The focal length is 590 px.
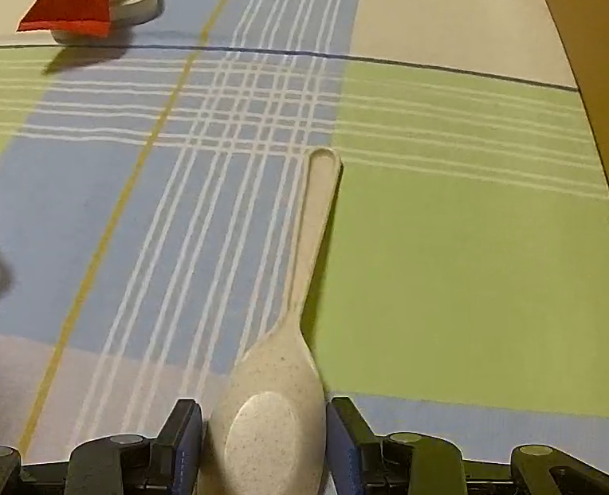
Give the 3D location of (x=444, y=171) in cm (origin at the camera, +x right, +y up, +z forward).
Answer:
(5.6, 3.1, 23.6)

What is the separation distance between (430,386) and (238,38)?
0.201 m

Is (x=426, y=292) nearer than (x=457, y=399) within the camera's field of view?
No

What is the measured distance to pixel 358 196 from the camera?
0.744 ft

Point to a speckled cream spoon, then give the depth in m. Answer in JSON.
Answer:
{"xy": [273, 436], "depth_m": 0.135}

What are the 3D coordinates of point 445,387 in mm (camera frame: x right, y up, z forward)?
(44, -43, 179)

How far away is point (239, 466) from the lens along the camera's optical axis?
0.429 ft

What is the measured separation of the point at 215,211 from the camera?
0.222 meters

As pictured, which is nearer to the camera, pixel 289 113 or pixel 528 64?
pixel 289 113

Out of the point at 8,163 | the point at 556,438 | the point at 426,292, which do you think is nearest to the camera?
the point at 556,438

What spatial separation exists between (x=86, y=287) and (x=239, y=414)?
0.091 metres

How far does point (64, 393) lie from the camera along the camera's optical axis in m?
0.175

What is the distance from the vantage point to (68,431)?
16.7cm

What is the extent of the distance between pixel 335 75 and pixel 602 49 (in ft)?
0.414

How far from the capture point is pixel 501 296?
199 millimetres

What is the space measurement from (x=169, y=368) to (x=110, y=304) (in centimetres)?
3.3

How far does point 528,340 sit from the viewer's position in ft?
0.619

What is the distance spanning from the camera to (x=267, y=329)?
0.191 metres
